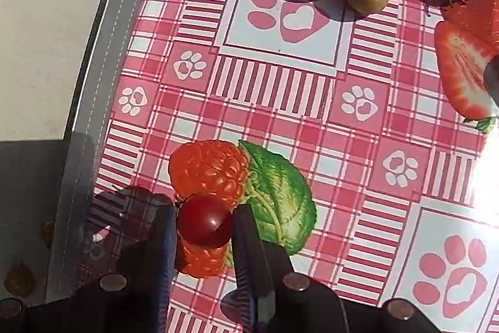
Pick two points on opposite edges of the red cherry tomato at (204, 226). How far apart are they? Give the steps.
Actual span ≈ 2.0 cm
Edge pixels: (204, 192), (204, 247)
Span in pixels = 247 − 192 = 55 px
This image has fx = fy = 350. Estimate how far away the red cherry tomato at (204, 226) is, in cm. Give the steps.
Depth = focal length × actual span / span in pixels = 350 × 2.0 / 55 = 12.7 cm
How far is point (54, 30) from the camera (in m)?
0.24
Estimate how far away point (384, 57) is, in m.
0.17
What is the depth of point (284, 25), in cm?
19.1
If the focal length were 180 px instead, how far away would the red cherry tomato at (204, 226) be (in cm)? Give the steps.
Depth = focal length × actual span / span in pixels = 180 × 2.0 / 55 = 6.5 cm
